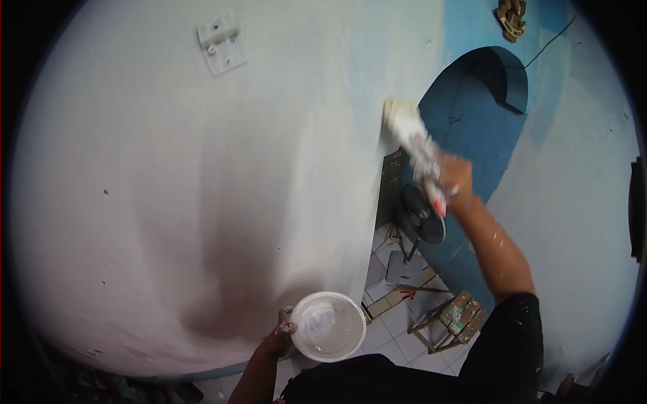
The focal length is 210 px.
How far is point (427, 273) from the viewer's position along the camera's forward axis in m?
1.87

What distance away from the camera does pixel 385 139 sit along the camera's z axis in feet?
1.04

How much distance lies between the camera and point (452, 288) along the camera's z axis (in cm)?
173.8

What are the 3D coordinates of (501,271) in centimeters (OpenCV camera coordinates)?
(28.0, 10.0, 23.6)

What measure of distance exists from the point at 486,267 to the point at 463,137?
1197mm

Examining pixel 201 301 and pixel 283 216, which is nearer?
pixel 283 216

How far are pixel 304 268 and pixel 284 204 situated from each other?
220mm

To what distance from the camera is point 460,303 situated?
1.06 meters

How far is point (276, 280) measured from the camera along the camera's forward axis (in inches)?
18.28

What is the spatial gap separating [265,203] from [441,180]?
0.25 m

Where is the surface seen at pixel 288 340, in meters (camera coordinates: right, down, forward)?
(-0.080, 0.263, 0.351)

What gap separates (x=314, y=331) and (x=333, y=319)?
0.06 m

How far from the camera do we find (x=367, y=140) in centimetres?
30.6

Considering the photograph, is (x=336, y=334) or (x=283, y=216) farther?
(x=336, y=334)

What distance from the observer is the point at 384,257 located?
2064 millimetres

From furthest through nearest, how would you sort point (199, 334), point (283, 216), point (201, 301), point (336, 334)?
1. point (199, 334)
2. point (336, 334)
3. point (201, 301)
4. point (283, 216)

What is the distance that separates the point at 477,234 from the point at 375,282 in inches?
71.78

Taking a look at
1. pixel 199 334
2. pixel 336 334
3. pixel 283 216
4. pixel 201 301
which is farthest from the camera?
pixel 199 334

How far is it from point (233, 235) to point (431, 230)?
1158mm

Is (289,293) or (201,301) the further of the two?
(289,293)

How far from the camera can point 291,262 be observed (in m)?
0.43

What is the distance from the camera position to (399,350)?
4.559 feet

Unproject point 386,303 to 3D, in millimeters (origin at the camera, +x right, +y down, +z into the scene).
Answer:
(550, 887, 1770)
